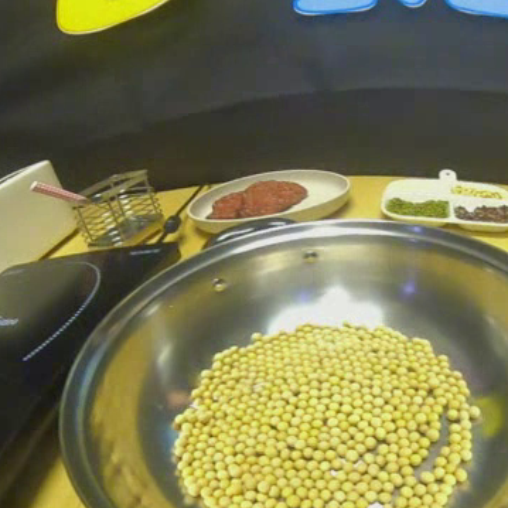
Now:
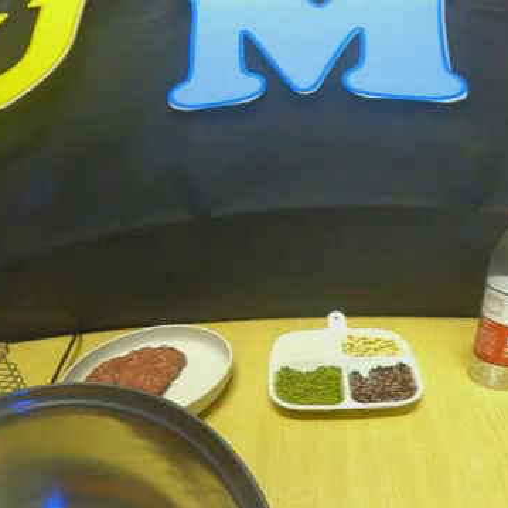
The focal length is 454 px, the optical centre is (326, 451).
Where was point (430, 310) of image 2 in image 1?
out of view
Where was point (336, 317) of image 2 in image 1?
[446, 173]
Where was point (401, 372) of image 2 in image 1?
[503, 211]
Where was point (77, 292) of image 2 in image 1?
[209, 151]
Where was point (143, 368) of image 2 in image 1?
[269, 194]
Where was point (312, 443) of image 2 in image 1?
hidden
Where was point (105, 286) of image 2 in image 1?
[237, 146]
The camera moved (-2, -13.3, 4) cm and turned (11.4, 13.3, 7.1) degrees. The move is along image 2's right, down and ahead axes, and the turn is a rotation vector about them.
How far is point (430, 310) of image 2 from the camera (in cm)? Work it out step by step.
In image 1: out of view, so can't triangulate
Depth ~ 58.7 cm
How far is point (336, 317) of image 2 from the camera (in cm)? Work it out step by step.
In image 1: (446, 173)
Lens distortion: too large to triangulate
Depth ~ 56.4 cm
